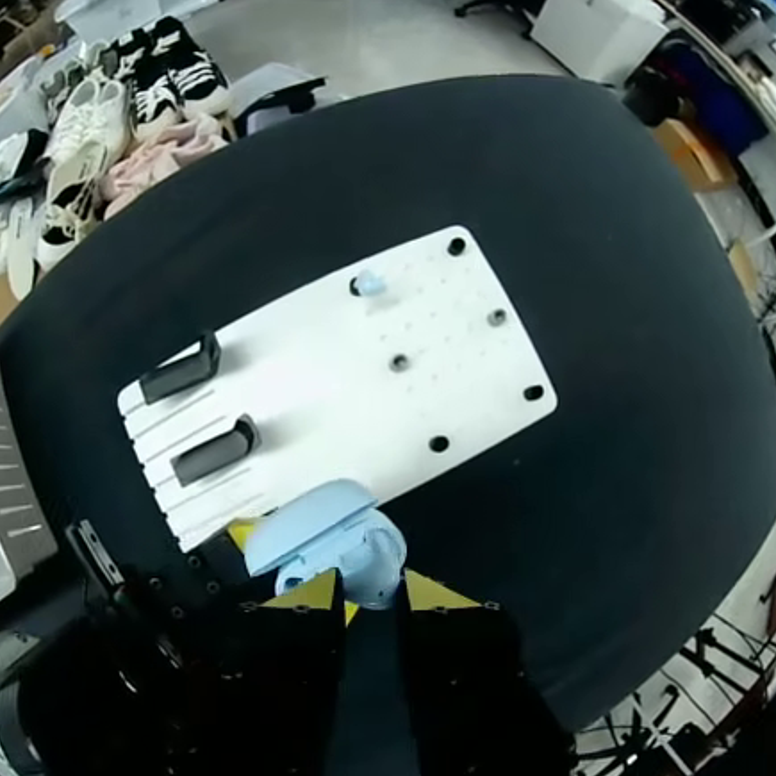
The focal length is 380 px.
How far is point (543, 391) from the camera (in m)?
0.252
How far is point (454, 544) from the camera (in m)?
0.262
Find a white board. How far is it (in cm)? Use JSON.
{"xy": [305, 370], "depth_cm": 24.8}
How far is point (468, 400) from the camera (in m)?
0.254
